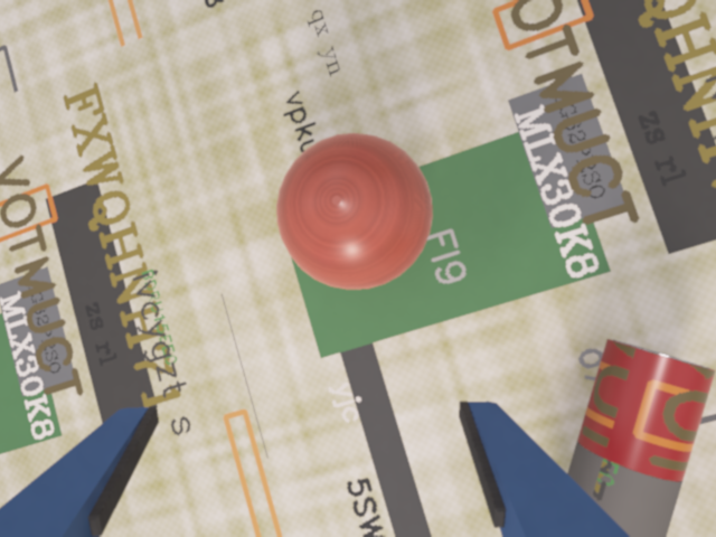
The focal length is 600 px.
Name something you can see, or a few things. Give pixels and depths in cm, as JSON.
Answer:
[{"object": "ball", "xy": [354, 210], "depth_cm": 14.3}, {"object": "battery", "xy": [640, 435], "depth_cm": 14.4}]

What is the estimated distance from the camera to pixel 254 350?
7.53 inches

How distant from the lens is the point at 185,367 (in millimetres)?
196

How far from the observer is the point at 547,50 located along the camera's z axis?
0.18 meters

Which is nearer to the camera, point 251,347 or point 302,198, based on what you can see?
point 302,198

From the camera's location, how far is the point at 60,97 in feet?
0.69

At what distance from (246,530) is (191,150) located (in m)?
0.12

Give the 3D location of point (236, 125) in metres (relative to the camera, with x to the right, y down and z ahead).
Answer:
(-0.040, -0.047, 0.196)

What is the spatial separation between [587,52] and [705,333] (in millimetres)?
87

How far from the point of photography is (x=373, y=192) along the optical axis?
0.473ft

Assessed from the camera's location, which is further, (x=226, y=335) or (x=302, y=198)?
(x=226, y=335)

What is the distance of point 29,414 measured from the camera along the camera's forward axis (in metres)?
0.21

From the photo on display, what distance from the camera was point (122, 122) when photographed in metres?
0.20

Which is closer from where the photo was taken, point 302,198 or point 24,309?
point 302,198

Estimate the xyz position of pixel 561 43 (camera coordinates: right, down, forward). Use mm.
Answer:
(60, -67, 177)

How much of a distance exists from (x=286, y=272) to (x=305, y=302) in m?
0.01

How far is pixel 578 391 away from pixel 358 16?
13.3 centimetres

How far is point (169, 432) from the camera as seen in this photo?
0.20 metres
